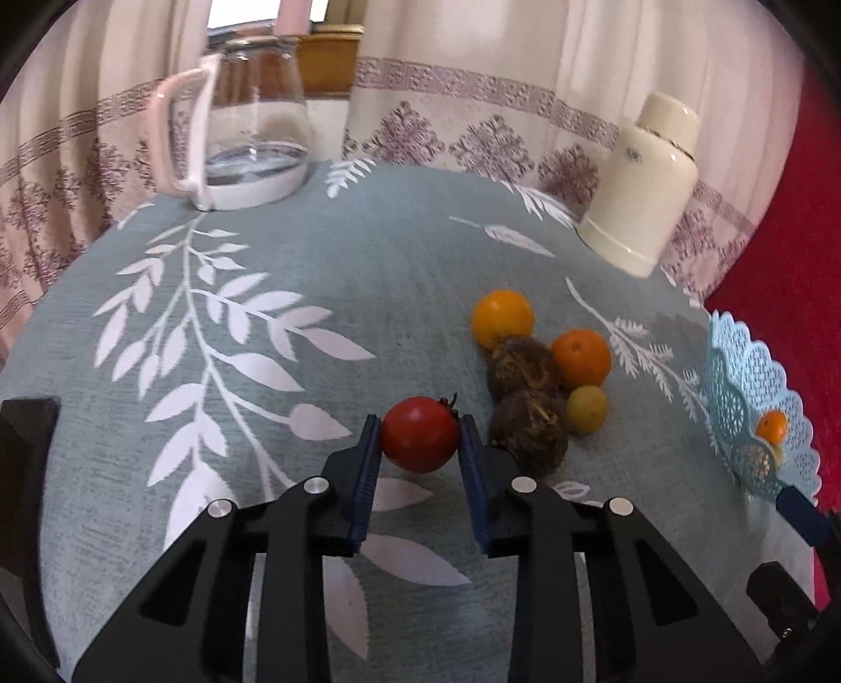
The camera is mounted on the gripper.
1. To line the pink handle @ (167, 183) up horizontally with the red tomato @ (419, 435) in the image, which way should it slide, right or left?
right
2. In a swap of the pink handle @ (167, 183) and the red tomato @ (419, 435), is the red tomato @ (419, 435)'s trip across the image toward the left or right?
left
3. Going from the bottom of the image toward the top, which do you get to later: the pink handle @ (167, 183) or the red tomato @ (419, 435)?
the pink handle
